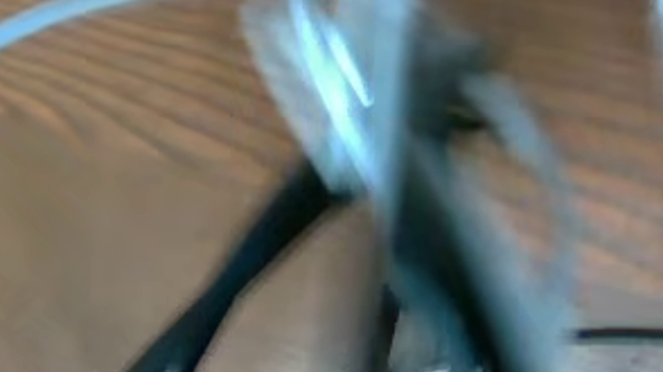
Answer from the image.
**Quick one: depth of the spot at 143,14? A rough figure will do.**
16 in

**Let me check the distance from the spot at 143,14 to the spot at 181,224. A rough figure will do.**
5 in

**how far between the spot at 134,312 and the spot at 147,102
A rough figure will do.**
5 in

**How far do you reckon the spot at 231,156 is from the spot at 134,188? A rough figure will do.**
3 in

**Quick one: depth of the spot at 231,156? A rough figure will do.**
15 in

